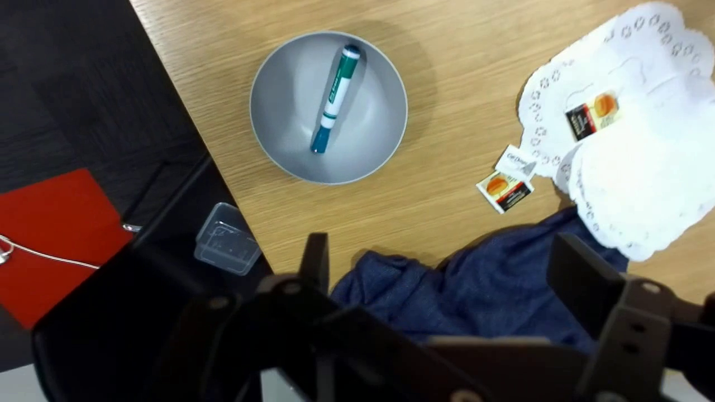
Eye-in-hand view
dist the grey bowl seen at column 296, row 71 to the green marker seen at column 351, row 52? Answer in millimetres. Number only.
71

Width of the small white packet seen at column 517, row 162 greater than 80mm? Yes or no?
no

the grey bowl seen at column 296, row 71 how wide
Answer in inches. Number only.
6.7

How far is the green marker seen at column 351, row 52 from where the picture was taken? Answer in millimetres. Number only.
449

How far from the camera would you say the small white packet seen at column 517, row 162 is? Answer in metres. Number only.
0.558

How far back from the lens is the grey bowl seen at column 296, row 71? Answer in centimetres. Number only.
47.7

